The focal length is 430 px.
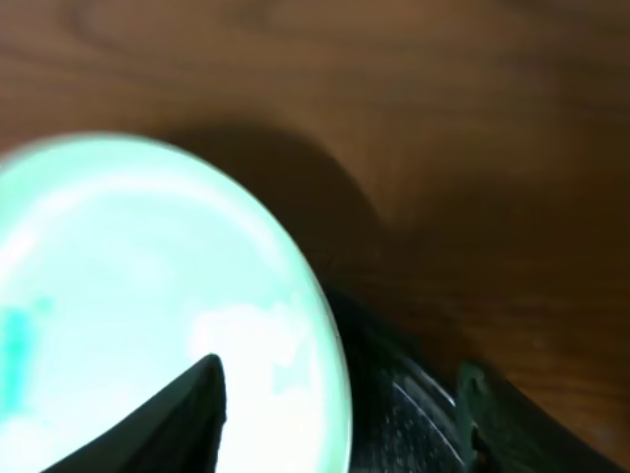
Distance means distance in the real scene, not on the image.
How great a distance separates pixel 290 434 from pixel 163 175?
0.354 feet

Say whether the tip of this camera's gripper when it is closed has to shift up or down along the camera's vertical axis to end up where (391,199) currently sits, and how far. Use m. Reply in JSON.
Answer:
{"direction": "up", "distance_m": 0.051}

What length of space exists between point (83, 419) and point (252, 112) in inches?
6.12

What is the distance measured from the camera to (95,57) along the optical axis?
0.793 feet

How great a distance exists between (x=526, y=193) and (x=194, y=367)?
153 mm

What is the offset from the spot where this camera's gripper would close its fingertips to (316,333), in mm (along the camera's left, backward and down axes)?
(3, -61, 1)

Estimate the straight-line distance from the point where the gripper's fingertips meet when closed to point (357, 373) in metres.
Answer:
0.067

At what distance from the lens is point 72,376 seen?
0.180 meters

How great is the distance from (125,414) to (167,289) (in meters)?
0.054

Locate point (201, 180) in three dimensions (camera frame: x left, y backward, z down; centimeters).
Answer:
(4.3, -16.2, -2.1)

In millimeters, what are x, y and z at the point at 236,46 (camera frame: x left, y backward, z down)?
(41, -223, -99)

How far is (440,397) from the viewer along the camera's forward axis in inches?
5.71

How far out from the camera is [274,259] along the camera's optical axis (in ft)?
0.523

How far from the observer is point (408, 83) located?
199 mm

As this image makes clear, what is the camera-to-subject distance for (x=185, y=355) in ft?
0.562

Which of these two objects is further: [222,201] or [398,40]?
[398,40]

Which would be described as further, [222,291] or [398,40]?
[398,40]

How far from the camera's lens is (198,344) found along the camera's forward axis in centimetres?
17.0

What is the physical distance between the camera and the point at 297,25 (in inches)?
8.58

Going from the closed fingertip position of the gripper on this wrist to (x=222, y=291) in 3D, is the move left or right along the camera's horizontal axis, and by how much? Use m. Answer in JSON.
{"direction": "left", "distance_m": 0.040}

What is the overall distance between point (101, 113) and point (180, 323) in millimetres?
132

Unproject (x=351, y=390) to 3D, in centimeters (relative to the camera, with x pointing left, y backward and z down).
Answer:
(-1.3, -15.7, 5.7)

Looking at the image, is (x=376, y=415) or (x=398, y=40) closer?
(x=376, y=415)

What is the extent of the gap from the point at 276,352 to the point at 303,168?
0.086 meters

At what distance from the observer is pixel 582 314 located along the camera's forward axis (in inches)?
6.42
